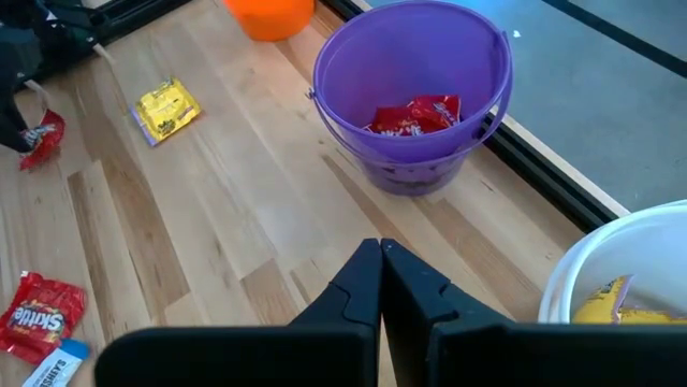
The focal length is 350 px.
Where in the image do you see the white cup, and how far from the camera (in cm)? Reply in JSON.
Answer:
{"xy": [637, 283], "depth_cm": 23.2}

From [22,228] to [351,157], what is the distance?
1.275 ft

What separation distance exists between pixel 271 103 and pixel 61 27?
0.356m

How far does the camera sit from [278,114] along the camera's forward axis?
0.417 meters

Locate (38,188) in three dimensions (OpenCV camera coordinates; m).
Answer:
(-0.382, -0.007, 0.422)

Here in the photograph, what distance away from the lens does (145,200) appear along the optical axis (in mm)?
388

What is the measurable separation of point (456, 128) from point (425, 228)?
120 millimetres

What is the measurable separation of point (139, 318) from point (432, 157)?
304mm

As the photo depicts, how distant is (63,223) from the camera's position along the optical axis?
1.284 feet

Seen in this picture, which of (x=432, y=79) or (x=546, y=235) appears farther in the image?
(x=432, y=79)

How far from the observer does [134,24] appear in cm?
54.3

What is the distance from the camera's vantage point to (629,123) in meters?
1.271

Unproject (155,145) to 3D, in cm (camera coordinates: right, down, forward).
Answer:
(-23.9, -5.9, 42.4)

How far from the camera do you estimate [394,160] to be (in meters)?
0.260

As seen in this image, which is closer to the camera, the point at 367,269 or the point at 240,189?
the point at 367,269

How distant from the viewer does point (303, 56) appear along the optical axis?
0.457m

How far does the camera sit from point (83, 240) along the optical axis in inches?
14.82

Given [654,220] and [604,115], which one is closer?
[654,220]
